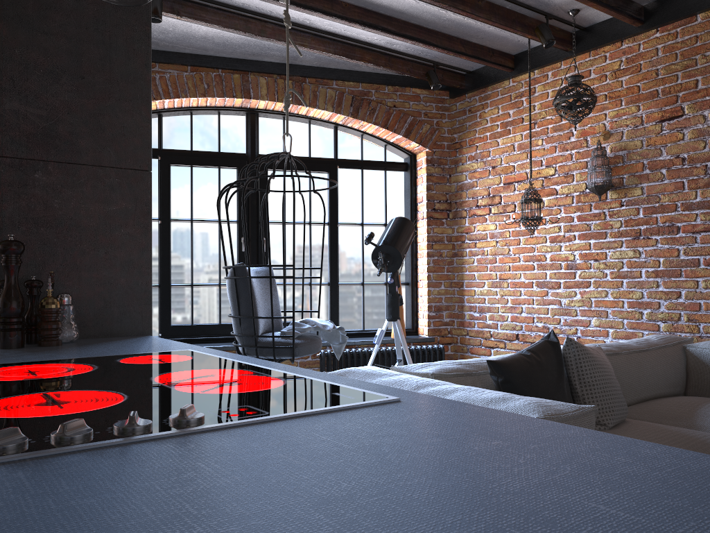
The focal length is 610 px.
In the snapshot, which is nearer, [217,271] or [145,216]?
[145,216]

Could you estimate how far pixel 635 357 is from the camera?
10.3 feet

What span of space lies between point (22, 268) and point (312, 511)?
153cm

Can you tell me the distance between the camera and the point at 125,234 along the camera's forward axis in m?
1.83

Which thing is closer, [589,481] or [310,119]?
[589,481]

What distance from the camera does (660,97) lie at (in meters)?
3.85

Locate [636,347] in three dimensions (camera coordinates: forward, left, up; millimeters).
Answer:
(3230, -1481, -403)

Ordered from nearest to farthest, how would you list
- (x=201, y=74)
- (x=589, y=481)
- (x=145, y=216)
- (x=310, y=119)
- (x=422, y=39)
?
1. (x=589, y=481)
2. (x=145, y=216)
3. (x=422, y=39)
4. (x=201, y=74)
5. (x=310, y=119)

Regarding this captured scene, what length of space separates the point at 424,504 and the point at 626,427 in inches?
92.5

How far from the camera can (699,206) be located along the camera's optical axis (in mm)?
3656

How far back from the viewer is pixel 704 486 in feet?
1.54

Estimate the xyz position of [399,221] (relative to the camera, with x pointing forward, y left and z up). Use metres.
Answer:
(4.44, -0.32, 0.36)

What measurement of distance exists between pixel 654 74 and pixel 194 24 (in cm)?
301

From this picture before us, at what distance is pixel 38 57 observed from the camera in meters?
1.70

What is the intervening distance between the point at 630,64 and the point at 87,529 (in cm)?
438

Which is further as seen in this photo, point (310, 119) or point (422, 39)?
point (310, 119)

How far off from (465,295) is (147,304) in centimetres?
369

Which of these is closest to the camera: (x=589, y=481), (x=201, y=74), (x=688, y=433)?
(x=589, y=481)

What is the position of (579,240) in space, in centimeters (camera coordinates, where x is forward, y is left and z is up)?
(432, -158, 21)

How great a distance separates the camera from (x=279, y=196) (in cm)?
4265

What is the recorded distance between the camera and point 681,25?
3743mm

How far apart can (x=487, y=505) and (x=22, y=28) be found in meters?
1.80

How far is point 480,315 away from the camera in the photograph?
5.07m
